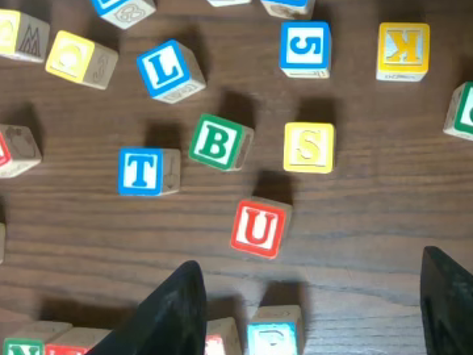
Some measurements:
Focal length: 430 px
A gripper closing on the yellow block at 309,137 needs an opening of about 2.9 centimeters.
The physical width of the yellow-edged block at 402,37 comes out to 3.0 centimeters.
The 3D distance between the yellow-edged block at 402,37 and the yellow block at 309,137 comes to 8.3 centimeters.
